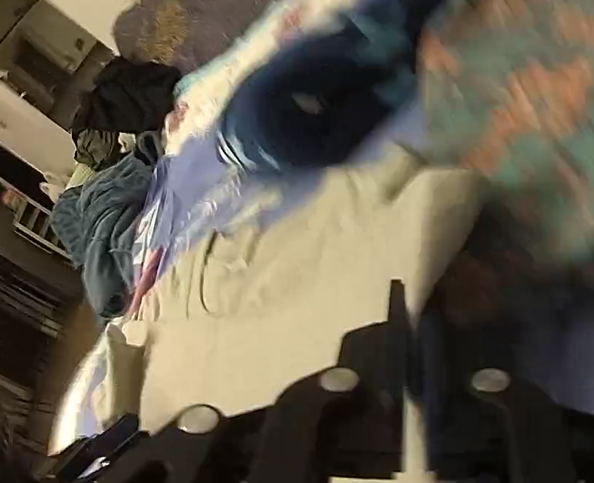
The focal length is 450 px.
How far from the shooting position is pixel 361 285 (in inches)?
7.63

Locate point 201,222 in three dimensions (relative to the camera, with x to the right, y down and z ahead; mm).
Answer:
(-113, -20, 526)

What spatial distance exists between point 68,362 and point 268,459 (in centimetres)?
462.9

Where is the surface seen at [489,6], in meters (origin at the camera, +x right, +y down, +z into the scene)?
(0.117, -0.149, 0.239)

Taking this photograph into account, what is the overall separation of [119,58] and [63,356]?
382.0cm

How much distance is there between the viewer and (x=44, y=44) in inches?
131.78

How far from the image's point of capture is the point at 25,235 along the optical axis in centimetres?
404.2

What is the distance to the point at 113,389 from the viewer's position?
0.40 m

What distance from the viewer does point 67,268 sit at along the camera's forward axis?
13.853 feet

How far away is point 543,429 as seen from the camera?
65 millimetres

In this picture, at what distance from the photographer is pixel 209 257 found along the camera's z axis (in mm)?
369

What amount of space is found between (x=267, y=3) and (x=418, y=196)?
937 millimetres

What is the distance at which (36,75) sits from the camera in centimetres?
336.7

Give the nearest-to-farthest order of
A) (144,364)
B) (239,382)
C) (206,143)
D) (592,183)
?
(592,183)
(239,382)
(144,364)
(206,143)

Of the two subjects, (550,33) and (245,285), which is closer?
(550,33)

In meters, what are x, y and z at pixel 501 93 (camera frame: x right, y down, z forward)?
(0.078, -0.057, 0.156)

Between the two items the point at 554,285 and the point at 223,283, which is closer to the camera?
the point at 554,285

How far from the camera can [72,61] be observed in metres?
3.54

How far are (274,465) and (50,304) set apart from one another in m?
5.25

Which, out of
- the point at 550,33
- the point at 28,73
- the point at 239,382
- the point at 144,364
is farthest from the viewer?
the point at 28,73

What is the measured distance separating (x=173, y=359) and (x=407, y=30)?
0.30m

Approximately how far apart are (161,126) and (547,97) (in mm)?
1192

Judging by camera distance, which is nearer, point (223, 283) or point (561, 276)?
point (561, 276)
